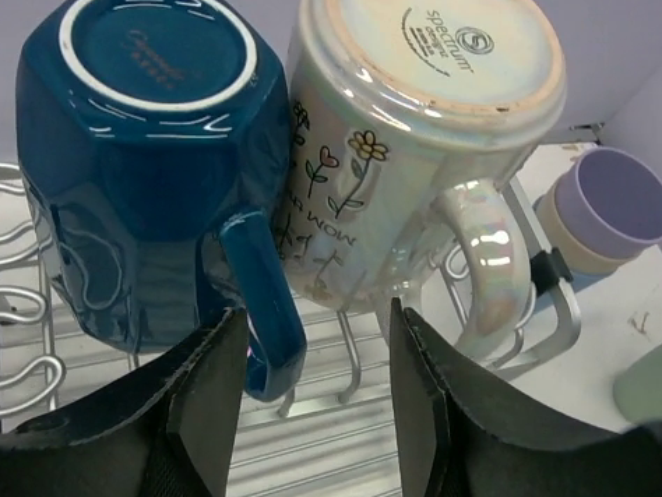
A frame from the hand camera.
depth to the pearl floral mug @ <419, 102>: 0.144 m
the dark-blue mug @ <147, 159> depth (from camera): 0.129 m
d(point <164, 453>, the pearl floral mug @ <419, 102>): 0.105 m
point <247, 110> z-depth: 0.137 m
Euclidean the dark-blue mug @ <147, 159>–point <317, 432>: 0.367 m
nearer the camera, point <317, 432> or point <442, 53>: Point <442, 53>
